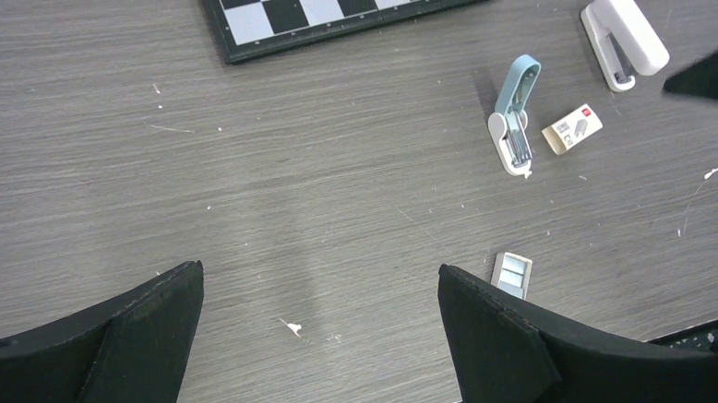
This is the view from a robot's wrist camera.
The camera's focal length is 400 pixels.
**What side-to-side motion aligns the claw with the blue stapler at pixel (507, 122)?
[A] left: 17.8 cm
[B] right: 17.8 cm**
B

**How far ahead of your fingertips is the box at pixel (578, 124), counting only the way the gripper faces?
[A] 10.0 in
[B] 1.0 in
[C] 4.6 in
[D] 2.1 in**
A

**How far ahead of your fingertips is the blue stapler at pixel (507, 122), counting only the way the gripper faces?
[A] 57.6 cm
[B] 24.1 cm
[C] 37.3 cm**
B

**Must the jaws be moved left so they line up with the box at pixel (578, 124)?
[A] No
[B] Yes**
A

